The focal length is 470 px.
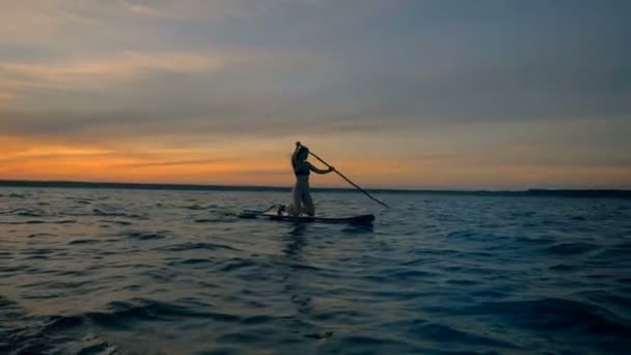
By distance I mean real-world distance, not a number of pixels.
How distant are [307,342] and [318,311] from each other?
126 centimetres

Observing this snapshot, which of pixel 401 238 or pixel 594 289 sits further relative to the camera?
pixel 401 238

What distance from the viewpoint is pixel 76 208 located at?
108 ft

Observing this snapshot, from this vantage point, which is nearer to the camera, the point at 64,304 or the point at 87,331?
the point at 87,331

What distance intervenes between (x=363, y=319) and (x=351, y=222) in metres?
14.0

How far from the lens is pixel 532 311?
6598 millimetres

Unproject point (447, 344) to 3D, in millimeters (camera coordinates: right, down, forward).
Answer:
(1491, 1876, 5238)

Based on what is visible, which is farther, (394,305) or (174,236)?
(174,236)

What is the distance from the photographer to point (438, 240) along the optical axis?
639 inches

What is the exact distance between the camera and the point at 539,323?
6094 millimetres

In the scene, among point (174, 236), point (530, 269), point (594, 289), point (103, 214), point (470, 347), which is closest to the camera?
point (470, 347)

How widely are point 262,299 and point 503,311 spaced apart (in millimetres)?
3558

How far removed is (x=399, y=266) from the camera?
34.5 ft

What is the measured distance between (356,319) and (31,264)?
305 inches

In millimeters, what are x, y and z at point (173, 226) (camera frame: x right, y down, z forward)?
(-6121, 2130, 20094)

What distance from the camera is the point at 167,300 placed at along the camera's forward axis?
7.00 m

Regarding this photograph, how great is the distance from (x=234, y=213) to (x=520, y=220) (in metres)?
17.6

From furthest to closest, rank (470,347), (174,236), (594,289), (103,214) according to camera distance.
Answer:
(103,214) → (174,236) → (594,289) → (470,347)

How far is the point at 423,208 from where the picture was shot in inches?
1887

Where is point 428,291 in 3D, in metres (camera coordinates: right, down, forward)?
(1.93, 1.95, 7.96)

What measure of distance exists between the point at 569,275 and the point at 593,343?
4.54 m

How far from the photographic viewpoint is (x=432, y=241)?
15859 mm

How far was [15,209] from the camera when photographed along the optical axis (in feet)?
98.9
